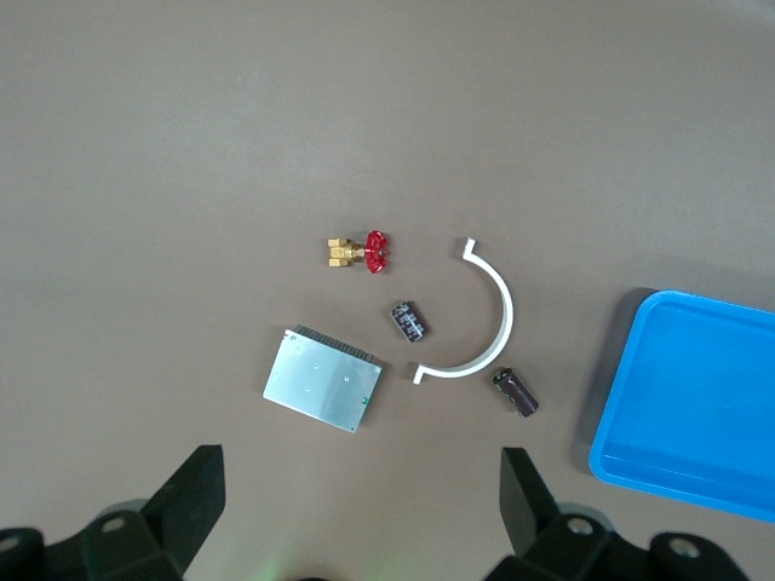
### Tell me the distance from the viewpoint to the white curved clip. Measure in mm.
589

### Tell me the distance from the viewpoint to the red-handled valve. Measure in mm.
584

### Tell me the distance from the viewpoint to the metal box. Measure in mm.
599

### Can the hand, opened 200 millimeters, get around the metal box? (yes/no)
Yes.

